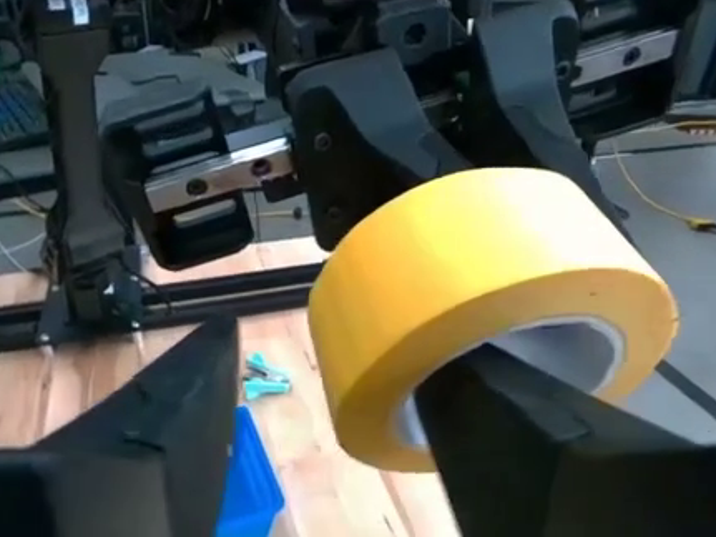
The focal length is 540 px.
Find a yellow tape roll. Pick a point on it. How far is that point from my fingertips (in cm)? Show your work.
Where the fingertips would meet: at (331, 331), depth ≈ 10.9 cm
Yellow tape roll: at (489, 260), depth ≈ 7.9 cm
Forward = object depth - fingertip depth = 7.9 - 10.9 = -3.0 cm
Right of the fingertips ≈ 2.0 cm
Down from the fingertips ≈ -1.5 cm
Straight-line distance = sqrt(forward^2 + right^2 + down^2) = sqrt((-3.0)^2 + 2.0^2 + (-1.5)^2) = 3.9 cm
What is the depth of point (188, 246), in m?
0.18
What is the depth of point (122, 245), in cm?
64.0
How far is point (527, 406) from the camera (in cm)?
6.7
